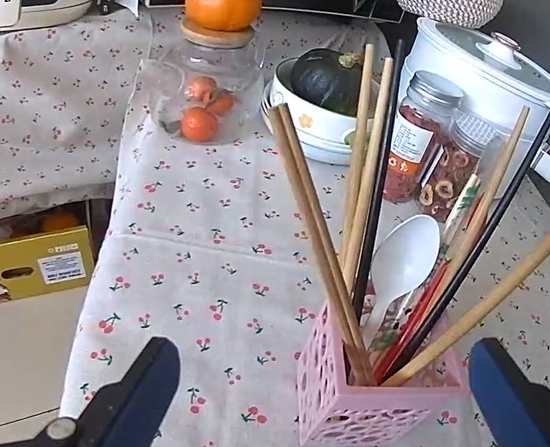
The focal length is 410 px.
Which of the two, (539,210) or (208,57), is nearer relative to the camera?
(208,57)

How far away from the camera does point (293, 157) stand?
16.0 cm

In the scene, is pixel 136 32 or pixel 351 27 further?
pixel 351 27

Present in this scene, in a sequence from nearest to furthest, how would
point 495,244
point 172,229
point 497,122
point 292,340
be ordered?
point 292,340
point 172,229
point 497,122
point 495,244

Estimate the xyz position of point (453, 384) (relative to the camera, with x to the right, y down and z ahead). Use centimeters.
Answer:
(9.6, 8.9, 19.6)

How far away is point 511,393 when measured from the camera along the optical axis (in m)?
0.081

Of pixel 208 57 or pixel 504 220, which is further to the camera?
pixel 504 220

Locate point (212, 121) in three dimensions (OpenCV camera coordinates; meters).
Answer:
(-0.072, -0.116, 0.455)

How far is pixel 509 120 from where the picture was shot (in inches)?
15.75

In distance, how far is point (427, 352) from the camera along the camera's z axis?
0.662 feet

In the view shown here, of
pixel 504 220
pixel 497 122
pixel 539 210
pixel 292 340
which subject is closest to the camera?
pixel 292 340

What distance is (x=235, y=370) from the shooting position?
0.281 meters

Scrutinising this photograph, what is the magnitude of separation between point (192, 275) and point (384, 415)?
18.8 centimetres

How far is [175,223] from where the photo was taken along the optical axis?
367mm

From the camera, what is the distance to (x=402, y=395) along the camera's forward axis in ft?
0.598

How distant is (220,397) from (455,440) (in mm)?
181

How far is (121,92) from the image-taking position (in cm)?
55.0

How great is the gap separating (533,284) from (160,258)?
0.408 m

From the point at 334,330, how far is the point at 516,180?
0.429 ft

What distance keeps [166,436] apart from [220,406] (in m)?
0.044

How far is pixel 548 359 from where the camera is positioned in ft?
1.092

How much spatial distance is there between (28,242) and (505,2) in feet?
3.024

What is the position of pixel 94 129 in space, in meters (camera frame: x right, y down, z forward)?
(-0.267, -0.137, 0.550)
